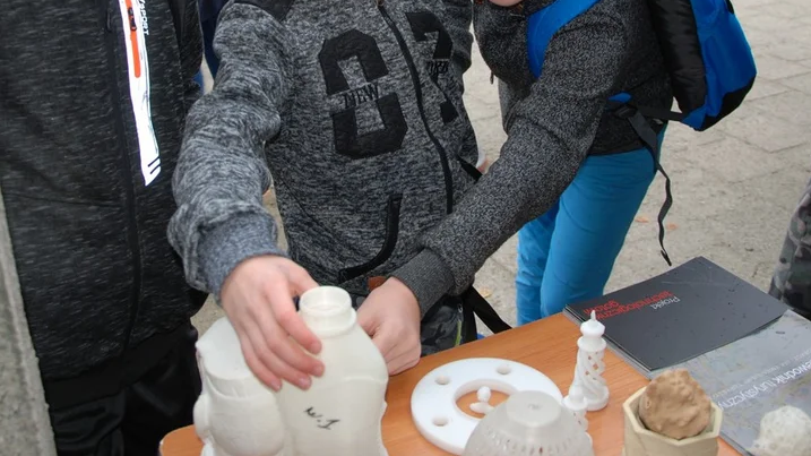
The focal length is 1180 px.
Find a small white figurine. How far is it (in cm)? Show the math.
Location: (589, 366)
Opposite edges: (589, 410), (591, 312)
Apparent span = √((591 − 589)² + (410 − 312)²) = 98 px
Real span ≈ 9.7 cm
Depth = focal length × real span / apparent span = 1180 × 9.7 / 98 = 116.8 cm
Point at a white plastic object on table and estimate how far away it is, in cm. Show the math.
Location: (464, 381)
Opposite edges: (412, 419), (536, 369)
Apparent span = √((536 − 412)² + (419 − 369)²) = 134 px
Real span ≈ 13.6 cm
Depth = focal length × real span / apparent span = 1180 × 13.6 / 134 = 119.8 cm
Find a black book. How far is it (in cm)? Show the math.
Location: (679, 315)
Opposite edges: (571, 317), (785, 304)
Apparent span = √((785 − 571)² + (317 − 304)²) = 214 px
Real span ≈ 24.4 cm
Depth = focal length × real span / apparent span = 1180 × 24.4 / 214 = 134.5 cm
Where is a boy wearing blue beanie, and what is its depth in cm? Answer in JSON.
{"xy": [326, 91], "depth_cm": 136.2}
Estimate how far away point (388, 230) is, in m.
1.408
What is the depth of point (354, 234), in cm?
142.7
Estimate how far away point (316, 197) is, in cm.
142.8
